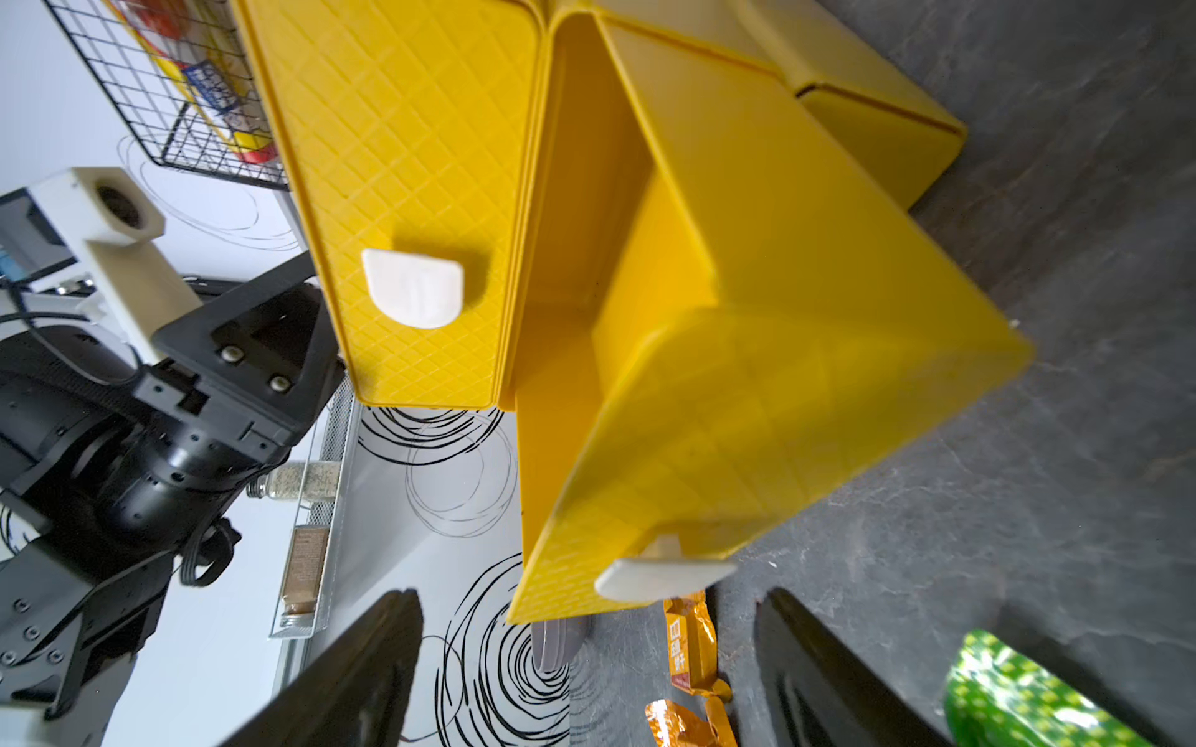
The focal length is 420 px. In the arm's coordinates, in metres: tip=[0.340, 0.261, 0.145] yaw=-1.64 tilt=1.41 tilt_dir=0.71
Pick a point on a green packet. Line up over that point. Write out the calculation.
Green packet: pixel (1011, 706)
Spot straight below the gripper: (1032, 594)
Error right in the image ≈ -0.007 m
Error up in the image ≈ -0.028 m
Image right, in the arm's axes = (cos(yaw), sin(yaw)) = (cos(-1.64), sin(-1.64)) = (-0.069, -0.998)
Image up, in the arm's axes = (-sin(yaw), cos(yaw)) = (0.998, -0.069)
Move = error right * image right + error up * image up = -0.007 * (-0.069, -0.998) + (-0.028) * (0.998, -0.069) = (-0.027, 0.009) m
New position = tip + move = (0.340, 0.261) + (-0.027, 0.009) = (0.313, 0.270) m
Length of the move = sqrt((-0.027)^2 + 0.009^2) = 0.028 m
Lined up to begin with (within 0.02 m)? 0.028 >= 0.02, so no
